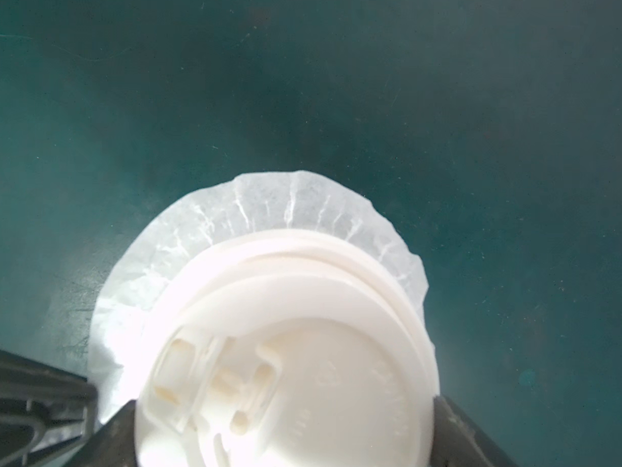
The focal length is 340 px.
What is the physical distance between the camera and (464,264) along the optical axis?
0.30m

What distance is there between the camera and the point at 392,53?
0.28 metres

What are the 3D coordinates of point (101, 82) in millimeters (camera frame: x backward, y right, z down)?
(-252, -166, -111)

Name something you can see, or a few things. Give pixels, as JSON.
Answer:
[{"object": "paper", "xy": [258, 202]}]

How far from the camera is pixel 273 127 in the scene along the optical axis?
271 mm

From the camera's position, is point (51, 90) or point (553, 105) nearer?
point (51, 90)

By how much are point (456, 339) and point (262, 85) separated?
24.9 centimetres

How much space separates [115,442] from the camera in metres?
0.08

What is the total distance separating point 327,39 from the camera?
0.27 m

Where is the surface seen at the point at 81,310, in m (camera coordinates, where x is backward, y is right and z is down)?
(-0.258, -0.187, 0.058)

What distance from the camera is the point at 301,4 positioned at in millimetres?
269

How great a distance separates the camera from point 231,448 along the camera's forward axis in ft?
0.29

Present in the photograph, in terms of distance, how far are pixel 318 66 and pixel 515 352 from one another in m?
0.27

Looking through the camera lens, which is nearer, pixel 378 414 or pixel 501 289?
pixel 378 414

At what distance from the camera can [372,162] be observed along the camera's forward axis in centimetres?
28.3

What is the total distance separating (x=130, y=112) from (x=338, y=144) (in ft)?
0.55

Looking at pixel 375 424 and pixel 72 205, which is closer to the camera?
pixel 375 424

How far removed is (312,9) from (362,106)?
0.08 m
